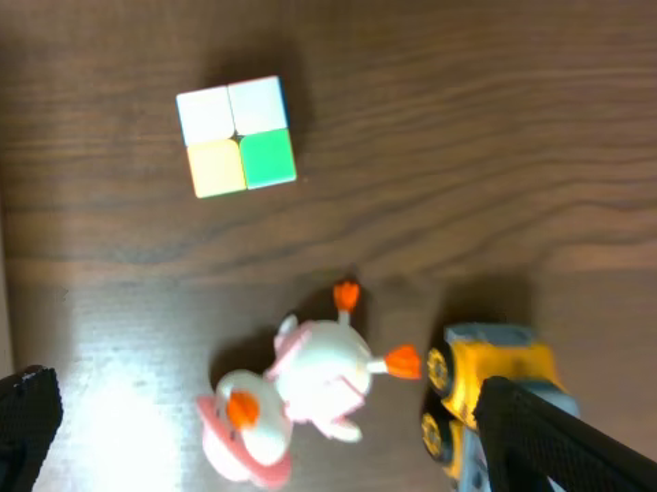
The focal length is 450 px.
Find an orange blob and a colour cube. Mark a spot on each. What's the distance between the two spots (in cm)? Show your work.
Orange blob: at (242, 407), depth ≈ 23.3 cm
Colour cube: at (233, 115), depth ≈ 21.2 cm
Offset in the image plane ≈ 14.8 cm
Depth offset = 23.3 - 21.2 = 2.1 cm
Straight-line distance = √(offset in the image plane² + depth offset²) = √(14.8² + 2.1²) = 14.9 cm
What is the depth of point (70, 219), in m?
0.26
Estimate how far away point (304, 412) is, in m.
0.24
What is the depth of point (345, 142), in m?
0.26
